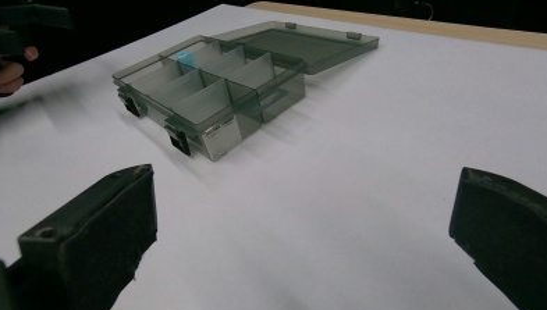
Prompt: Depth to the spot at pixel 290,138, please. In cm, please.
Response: 27.7 cm.

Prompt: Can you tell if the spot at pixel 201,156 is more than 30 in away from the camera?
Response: no

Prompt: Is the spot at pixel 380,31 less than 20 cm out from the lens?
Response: no

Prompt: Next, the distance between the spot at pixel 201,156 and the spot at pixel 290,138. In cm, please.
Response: approx 8.4 cm

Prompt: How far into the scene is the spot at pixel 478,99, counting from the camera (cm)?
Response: Roughly 26.6 cm.

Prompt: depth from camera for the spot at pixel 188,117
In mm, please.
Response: Roughly 287 mm.

